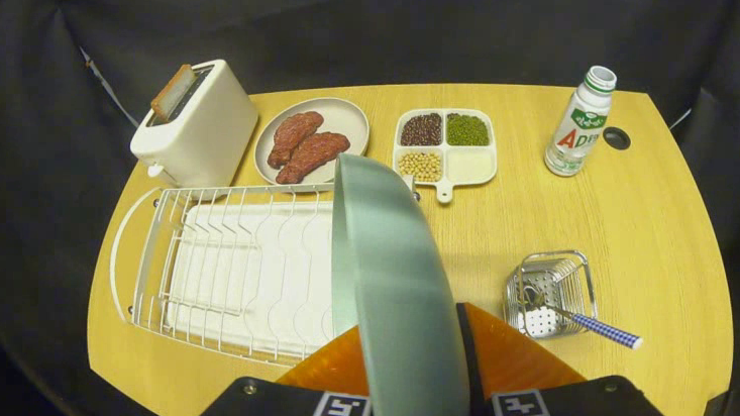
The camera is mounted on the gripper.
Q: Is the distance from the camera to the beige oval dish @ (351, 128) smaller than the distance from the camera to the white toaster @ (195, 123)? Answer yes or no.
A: no
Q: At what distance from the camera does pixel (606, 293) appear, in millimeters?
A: around 333 millimeters
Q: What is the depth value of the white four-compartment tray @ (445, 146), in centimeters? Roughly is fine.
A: around 48 centimeters
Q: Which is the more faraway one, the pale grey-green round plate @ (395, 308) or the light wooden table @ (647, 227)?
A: the light wooden table
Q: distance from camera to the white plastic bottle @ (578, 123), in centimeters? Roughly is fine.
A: around 33 centimeters
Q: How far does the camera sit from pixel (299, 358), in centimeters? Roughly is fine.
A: around 36 centimeters
